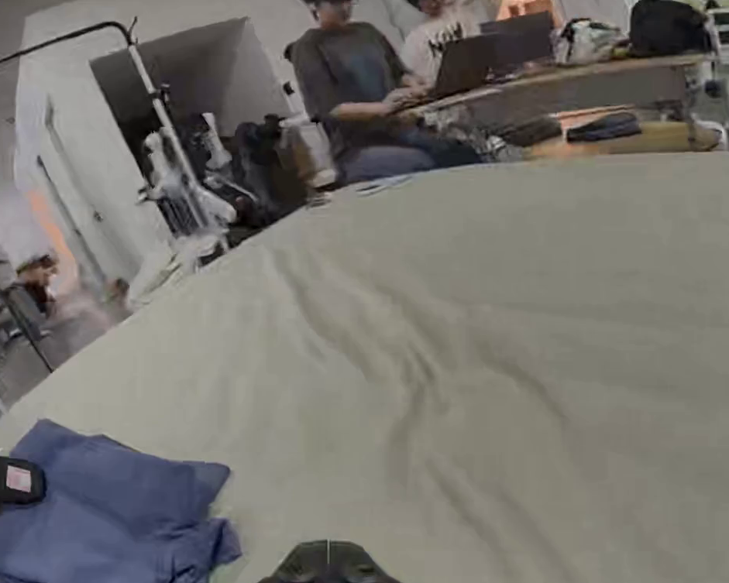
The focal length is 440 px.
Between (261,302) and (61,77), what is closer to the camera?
(261,302)

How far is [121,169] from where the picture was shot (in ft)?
11.993

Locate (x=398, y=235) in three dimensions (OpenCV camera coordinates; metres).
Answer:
(0.053, -0.087, 0.687)

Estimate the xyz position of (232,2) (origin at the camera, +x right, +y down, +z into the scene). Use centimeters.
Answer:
(-140.4, -336.0, 425.0)

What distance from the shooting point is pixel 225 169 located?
3.198 metres

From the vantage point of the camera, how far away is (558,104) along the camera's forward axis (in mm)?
1196

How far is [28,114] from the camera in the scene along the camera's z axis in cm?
390.1

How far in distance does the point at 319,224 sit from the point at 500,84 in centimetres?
74.7

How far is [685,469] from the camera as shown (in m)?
0.183

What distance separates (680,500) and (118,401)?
1.908 feet

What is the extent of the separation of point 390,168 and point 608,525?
1579 millimetres

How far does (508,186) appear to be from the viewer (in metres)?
0.779

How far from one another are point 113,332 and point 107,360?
0.159 metres

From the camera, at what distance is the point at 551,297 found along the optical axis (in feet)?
1.250

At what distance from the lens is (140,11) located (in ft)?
11.869

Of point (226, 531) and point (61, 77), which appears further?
point (61, 77)

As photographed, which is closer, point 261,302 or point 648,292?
point 648,292
